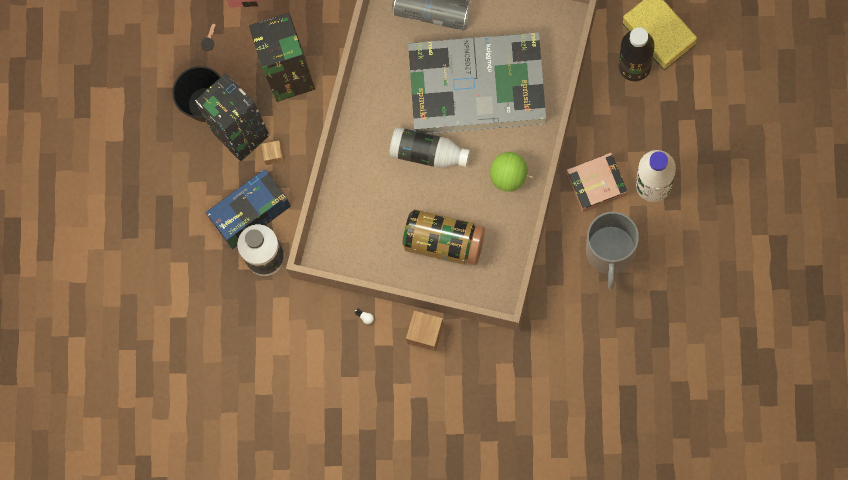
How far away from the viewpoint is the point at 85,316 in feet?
12.12

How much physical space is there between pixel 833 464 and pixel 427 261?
0.76 metres

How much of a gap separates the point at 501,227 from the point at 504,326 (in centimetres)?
17.3

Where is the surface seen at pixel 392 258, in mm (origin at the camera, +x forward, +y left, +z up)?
(3686, 54, -32)

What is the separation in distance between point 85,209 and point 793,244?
47.79 inches

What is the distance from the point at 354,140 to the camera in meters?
3.73

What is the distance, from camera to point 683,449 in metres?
3.59

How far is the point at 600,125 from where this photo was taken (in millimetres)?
3720

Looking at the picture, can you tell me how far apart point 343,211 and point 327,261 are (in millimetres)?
91

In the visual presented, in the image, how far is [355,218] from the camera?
12.155 feet

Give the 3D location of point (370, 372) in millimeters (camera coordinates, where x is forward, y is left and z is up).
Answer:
(3648, 90, -224)

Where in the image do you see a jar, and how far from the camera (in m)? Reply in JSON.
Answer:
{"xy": [443, 237], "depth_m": 3.615}

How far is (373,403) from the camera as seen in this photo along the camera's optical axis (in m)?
3.64

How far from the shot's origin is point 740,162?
369.3cm

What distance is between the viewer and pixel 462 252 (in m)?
3.62
